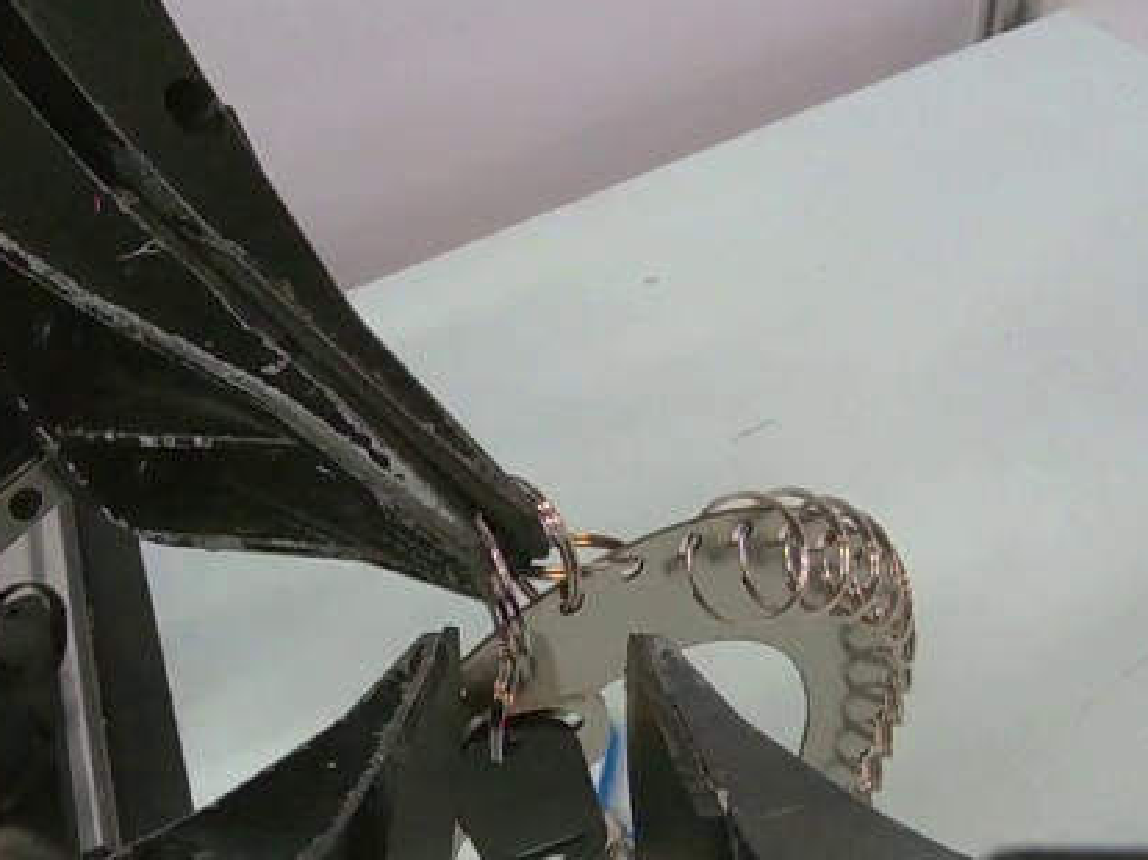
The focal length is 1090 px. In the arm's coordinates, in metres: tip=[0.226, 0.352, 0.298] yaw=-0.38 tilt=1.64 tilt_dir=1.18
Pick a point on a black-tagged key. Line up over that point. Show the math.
Black-tagged key: pixel (528, 811)
Going straight down, the gripper lands at: (589, 807)
Gap right in the image ~ -0.011 m
Gap up in the image ~ 0.000 m
Image right, in the arm's axes = (cos(yaw), sin(yaw)) = (cos(-0.38), sin(-0.38)) = (0.929, -0.371)
Image up, in the arm's axes = (-sin(yaw), cos(yaw)) = (0.371, 0.929)
Move = gap right * image right + gap up * image up = -0.011 * (0.929, -0.371) + 0.000 * (0.371, 0.929) = (-0.010, 0.004) m
Goal = tip + move = (0.226, 0.352) + (-0.010, 0.004) = (0.216, 0.356) m
Length of the move = sqrt((-0.010)**2 + 0.004**2) = 0.011 m
Lined up to begin with (within 0.02 m)? 0.011 < 0.02, so yes
